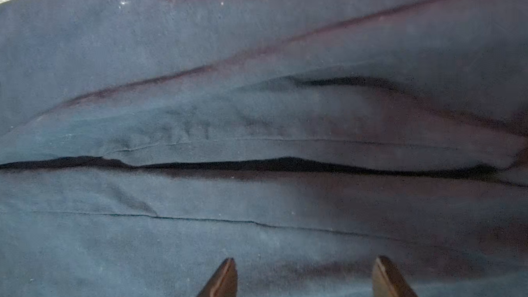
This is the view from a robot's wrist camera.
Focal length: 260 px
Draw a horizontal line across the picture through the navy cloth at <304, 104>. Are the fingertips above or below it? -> Below
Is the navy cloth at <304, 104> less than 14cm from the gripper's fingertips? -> Yes
